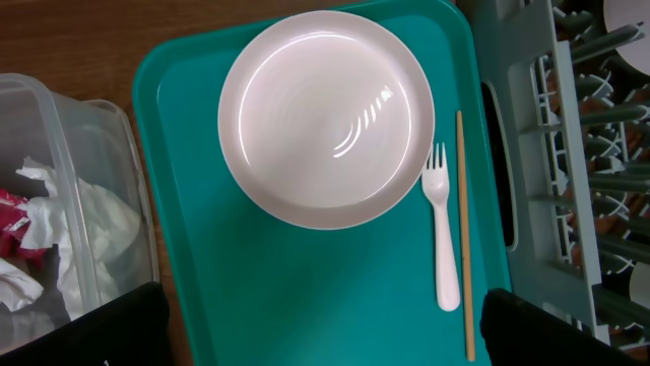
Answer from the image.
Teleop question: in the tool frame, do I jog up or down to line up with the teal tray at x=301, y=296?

down

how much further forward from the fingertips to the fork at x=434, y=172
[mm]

205

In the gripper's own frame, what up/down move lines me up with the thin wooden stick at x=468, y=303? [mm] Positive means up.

-167

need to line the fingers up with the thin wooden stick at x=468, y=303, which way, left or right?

right

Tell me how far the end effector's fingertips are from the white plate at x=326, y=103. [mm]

227

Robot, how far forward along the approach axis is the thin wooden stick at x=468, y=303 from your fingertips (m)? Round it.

0.16

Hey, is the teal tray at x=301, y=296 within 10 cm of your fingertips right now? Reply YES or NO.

NO

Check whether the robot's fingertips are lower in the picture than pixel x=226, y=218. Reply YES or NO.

YES

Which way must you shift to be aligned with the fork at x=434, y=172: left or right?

right

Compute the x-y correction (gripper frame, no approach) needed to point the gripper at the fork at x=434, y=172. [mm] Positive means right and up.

[99, -51]

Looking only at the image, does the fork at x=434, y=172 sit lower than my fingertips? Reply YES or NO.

NO

